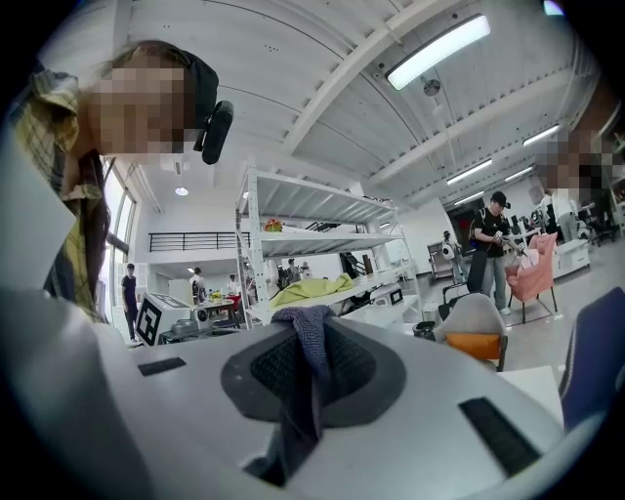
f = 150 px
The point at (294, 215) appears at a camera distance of 1.608 meters.
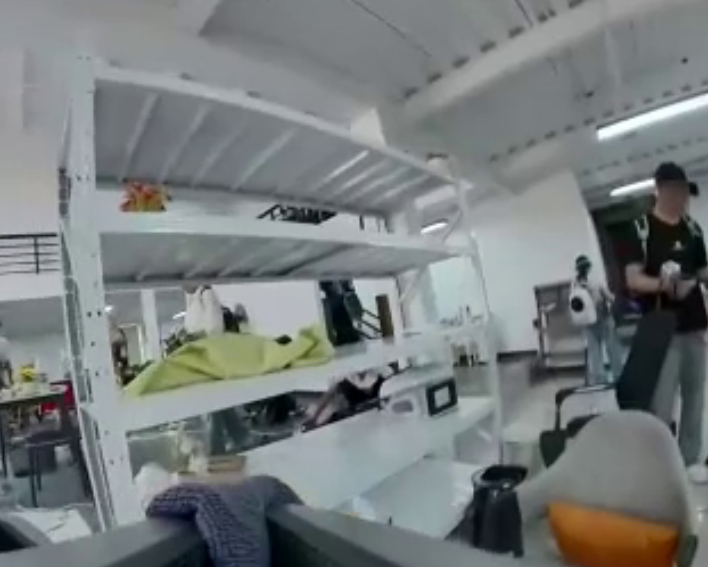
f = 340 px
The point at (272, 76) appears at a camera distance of 2.000 meters.
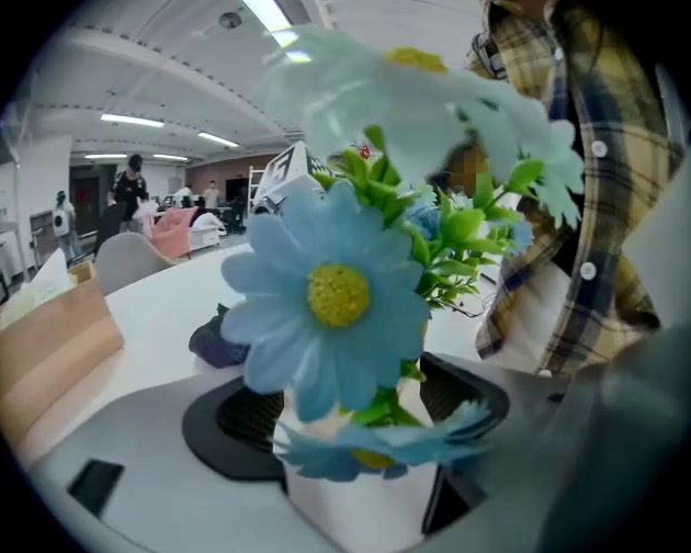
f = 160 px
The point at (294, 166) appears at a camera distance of 0.150 meters.
